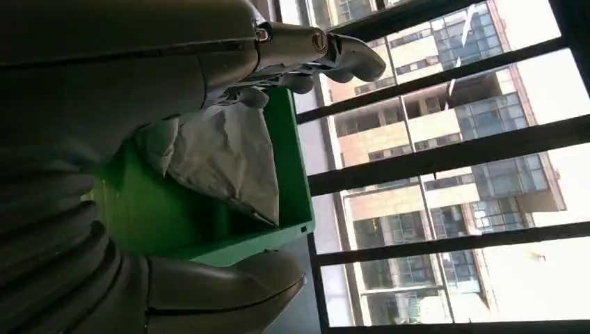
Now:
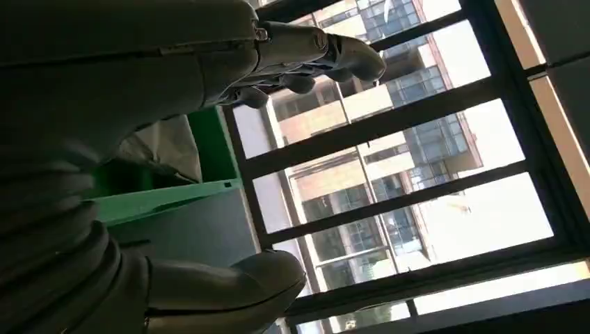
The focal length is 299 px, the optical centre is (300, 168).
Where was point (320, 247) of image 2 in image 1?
[366, 272]
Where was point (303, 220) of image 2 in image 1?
[353, 246]
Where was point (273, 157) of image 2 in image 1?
[331, 176]
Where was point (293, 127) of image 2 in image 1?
[351, 144]
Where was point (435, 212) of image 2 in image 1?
[499, 253]
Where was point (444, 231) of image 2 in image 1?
[509, 276]
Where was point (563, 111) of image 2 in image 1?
out of view
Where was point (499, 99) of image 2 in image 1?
out of view
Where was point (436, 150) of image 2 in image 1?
[507, 184]
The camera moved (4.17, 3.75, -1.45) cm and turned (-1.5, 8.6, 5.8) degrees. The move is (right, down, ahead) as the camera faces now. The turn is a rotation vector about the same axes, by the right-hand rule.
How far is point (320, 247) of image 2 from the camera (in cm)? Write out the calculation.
Same point in image 1: (366, 272)
Lens distortion: small
With the camera's turn undone = (366, 272) rotated by (1.5, -8.6, -5.8) degrees = (329, 256)
Parallax in x = 329 − 320 = 9 px, too small to triangulate
Depth ≈ 128.3 cm
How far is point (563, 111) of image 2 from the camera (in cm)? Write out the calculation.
Same point in image 1: out of view, so can't triangulate
Depth ≈ 107.3 cm
